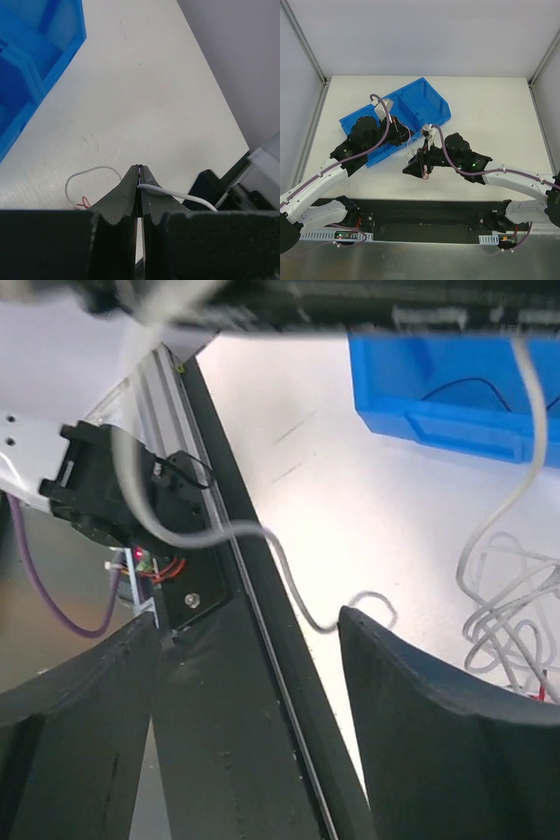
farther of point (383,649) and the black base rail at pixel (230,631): The black base rail at pixel (230,631)
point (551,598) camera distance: 279 mm
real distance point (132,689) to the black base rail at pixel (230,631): 279 mm
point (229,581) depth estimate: 406 mm
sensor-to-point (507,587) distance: 287 mm
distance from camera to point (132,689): 112 mm
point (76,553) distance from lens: 566 mm
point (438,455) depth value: 347 mm
